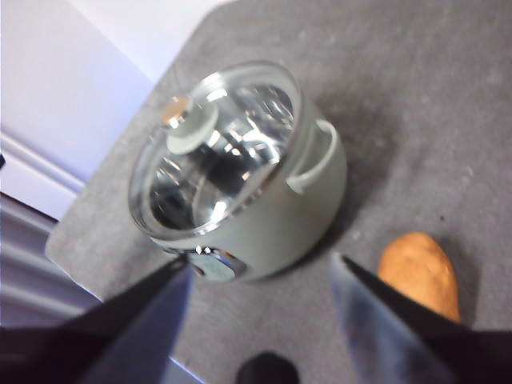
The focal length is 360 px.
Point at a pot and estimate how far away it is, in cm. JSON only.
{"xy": [249, 193], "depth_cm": 32.8}
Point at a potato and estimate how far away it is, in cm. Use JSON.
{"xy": [420, 273], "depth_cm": 29.3}
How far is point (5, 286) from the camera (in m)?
1.16
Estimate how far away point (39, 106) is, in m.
1.16
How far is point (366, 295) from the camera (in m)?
0.10
